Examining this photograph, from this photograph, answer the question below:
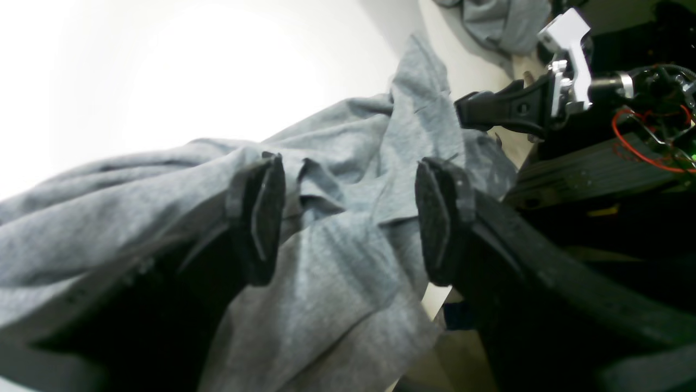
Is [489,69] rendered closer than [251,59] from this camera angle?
No

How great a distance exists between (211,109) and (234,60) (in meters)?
0.047

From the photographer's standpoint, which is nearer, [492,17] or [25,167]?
[25,167]

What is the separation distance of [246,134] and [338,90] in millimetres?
96

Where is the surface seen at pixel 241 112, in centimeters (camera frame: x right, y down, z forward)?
(-8.1, -6.2, 21.2)

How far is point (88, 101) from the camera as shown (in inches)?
6.63

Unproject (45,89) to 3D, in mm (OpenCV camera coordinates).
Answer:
(-171, -61, 160)

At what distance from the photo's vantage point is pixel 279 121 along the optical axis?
0.739 ft

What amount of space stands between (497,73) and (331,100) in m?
0.345

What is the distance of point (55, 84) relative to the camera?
0.162 metres

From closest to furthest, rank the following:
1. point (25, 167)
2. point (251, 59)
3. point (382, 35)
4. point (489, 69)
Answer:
point (25, 167) → point (251, 59) → point (382, 35) → point (489, 69)

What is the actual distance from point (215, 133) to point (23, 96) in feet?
0.313

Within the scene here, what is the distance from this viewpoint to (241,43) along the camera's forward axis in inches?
8.93

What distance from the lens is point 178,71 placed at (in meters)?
0.198

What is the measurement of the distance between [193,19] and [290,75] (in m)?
0.077

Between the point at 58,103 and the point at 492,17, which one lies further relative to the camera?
the point at 492,17

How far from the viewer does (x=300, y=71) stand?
0.248 meters

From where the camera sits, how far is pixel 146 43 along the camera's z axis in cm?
19.2

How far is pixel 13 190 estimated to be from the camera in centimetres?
14.3

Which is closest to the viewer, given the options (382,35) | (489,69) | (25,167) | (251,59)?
(25,167)

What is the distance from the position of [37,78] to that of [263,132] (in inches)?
4.90

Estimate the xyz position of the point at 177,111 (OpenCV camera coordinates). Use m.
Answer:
(-0.115, -0.057, 0.191)

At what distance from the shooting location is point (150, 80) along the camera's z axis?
0.188 meters
